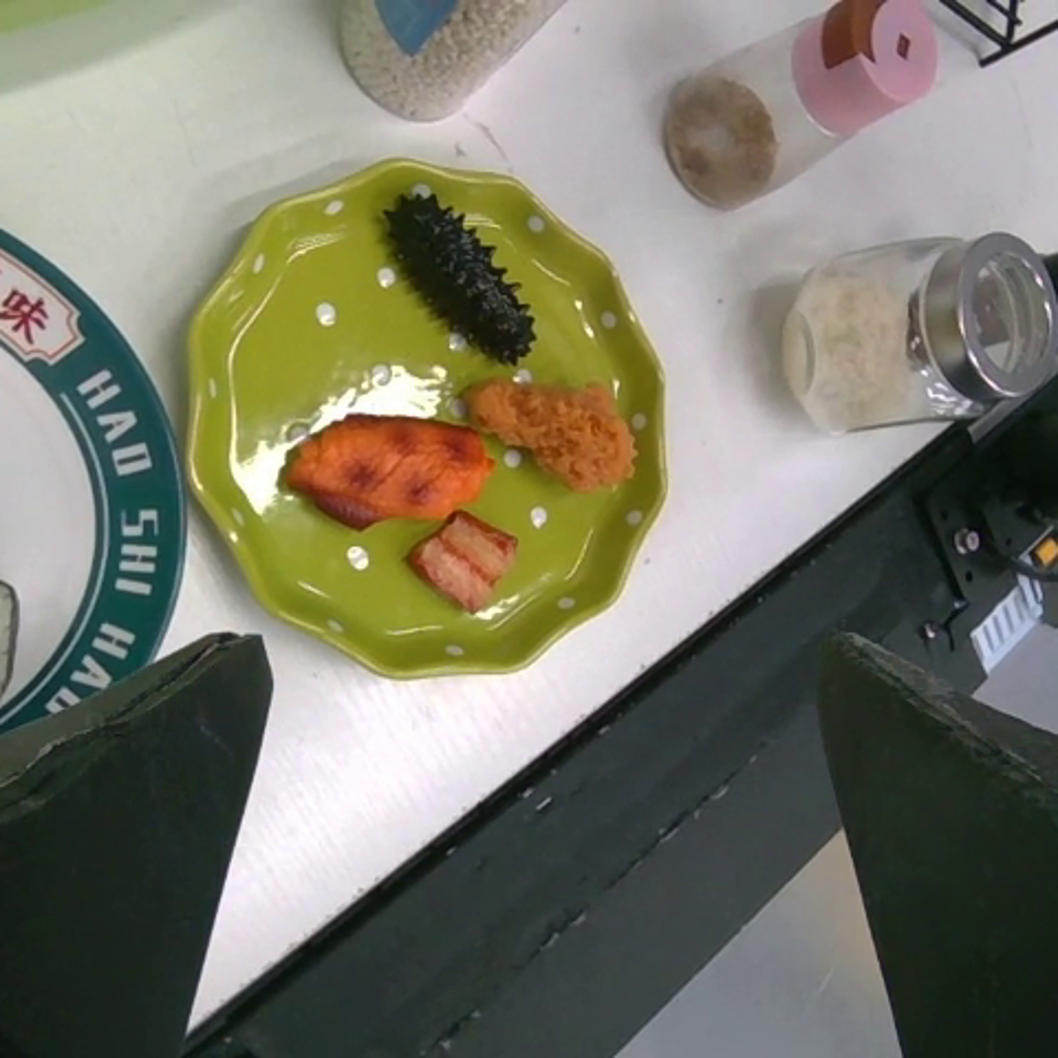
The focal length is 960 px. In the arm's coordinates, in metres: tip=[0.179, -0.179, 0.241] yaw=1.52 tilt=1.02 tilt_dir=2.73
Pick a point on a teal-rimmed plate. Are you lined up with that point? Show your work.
Teal-rimmed plate: pixel (87, 474)
Spot straight below the gripper: (232, 614)
Error right in the image ≈ -0.049 m
Error up in the image ≈ 0.047 m
Image right, in the arm's axes = (cos(yaw), sin(yaw)) = (cos(1.52), sin(1.52)) = (0.051, 0.999)
Image up, in the arm's axes = (-sin(yaw), cos(yaw)) = (-0.999, 0.051)
Move = error right · image right + error up · image up = -0.049 · (0.051, 0.999) + 0.047 · (-0.999, 0.051) = (-0.049, -0.047) m
New position = tip + move = (0.179, -0.179) + (-0.049, -0.047) = (0.130, -0.226) m
Distance to move = √((-0.049)² + (-0.047)²) = 0.068 m
Lined up (within 0.02 m)? 0.068 ≥ 0.02, so no
